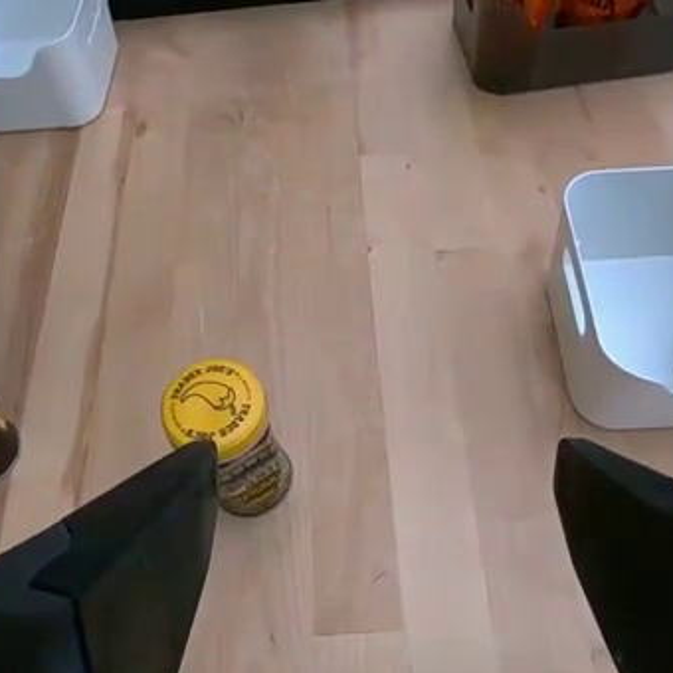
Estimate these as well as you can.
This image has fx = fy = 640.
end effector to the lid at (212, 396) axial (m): 0.173
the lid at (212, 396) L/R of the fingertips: left
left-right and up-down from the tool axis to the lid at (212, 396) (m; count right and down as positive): (-0.061, 0.064)
